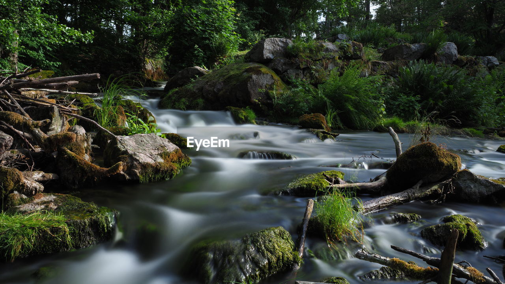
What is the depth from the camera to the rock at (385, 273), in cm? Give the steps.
Opposite edges: (359, 276), (405, 275)
Real span across the line of sight ≈ 35.0 cm
Span in the image = √((405 - 359)² + (276 - 275)²) = 46 px
Focal length ≈ 310 px
Distance = focal length · real span / span in the image = 310 · 35.0 / 46 = 235.9 cm
